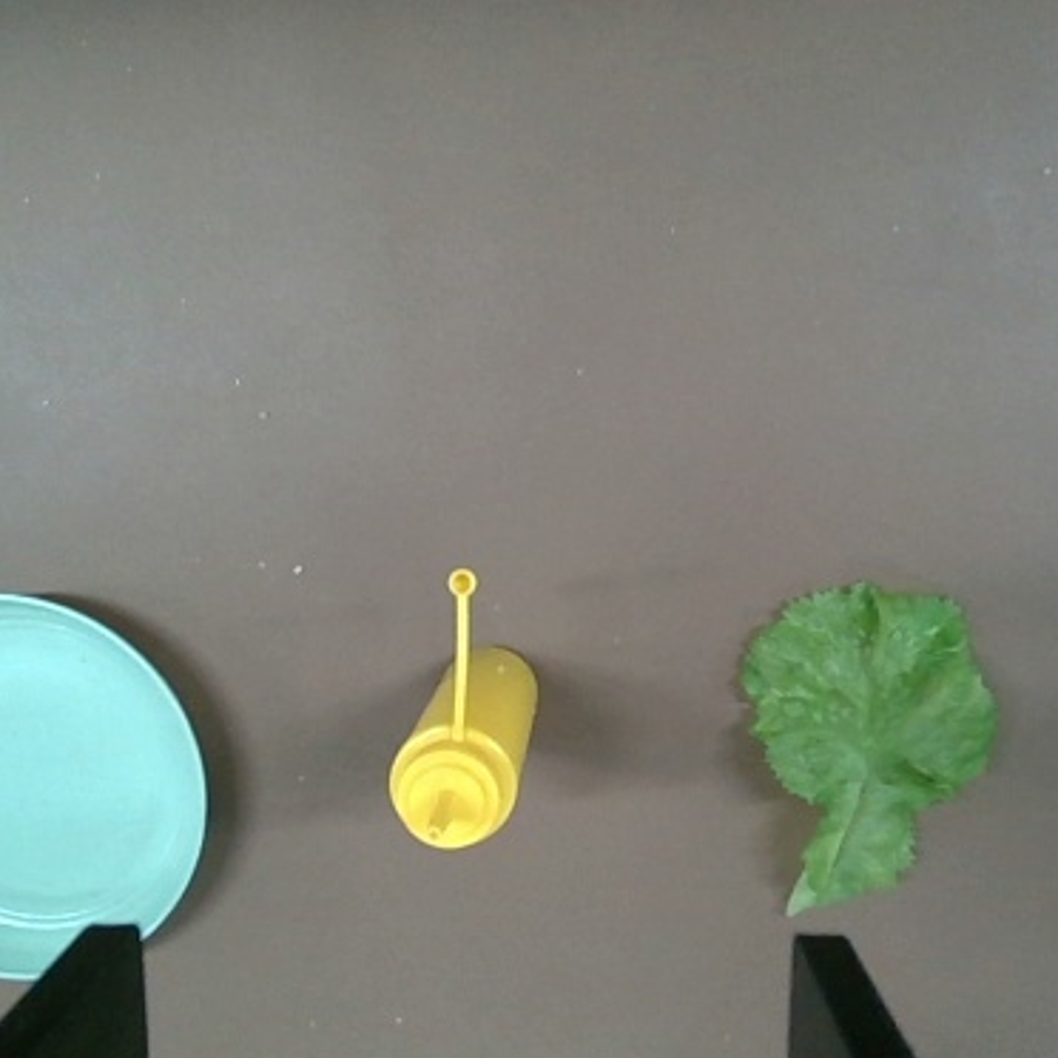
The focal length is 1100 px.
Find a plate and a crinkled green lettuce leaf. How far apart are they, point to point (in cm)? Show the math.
Plate: at (9, 760), depth ≈ 56.0 cm
Crinkled green lettuce leaf: at (874, 718), depth ≈ 53.2 cm
Difference across the image ≈ 43.4 cm
Depth difference = 56.0 − 53.2 = 2.8 cm
Straight-line distance = √(difference across the image² + depth difference²) = √(43.4² + 2.8²) = 43.5 cm
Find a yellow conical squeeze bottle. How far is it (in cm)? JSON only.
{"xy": [459, 769], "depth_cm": 39.8}
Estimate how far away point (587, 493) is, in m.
0.533
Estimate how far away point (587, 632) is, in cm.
54.2
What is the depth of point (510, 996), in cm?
56.9
